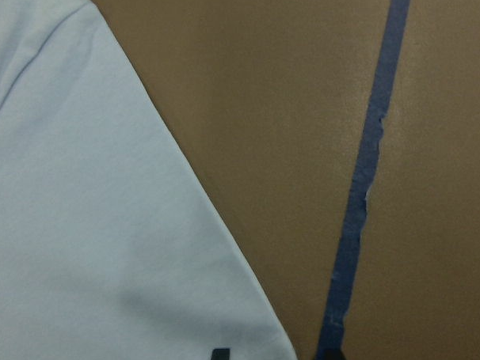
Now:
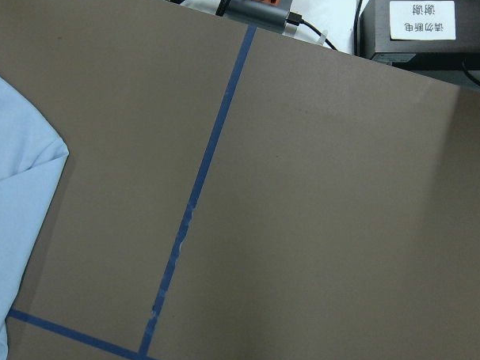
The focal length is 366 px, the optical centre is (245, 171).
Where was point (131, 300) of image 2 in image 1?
[257, 340]
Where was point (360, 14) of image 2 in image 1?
out of view
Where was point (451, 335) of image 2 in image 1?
out of view
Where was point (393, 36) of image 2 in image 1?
out of view
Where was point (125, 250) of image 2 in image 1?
[235, 217]
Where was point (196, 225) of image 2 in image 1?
[397, 150]
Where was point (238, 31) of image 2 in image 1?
out of view
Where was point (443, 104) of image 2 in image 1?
out of view
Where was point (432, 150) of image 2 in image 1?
out of view
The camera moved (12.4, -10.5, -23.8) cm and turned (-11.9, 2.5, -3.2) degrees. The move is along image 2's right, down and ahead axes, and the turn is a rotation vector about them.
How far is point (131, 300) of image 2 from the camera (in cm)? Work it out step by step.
Match in image 1: (257, 340)
Lens distortion: small
With the camera's turn undone = (257, 340) rotated by (11.9, -2.5, 3.2) degrees = (234, 255)
Parallax in x = 234 − 131 = 103 px
Pixels from centre = 234 − 245 = -11 px
Depth = (focal length × move right − pixels from centre × move ahead) ÷ parallax = (366 × 12.4 − (-11) × (-23.8)) ÷ 103 = (4538.4 − 261.8) ÷ 103 = 4276.6 ÷ 103 = 41.5 cm
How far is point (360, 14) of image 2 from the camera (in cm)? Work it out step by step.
Match in image 1: out of view, so can't triangulate
Estimated depth ≈ 51.8 cm
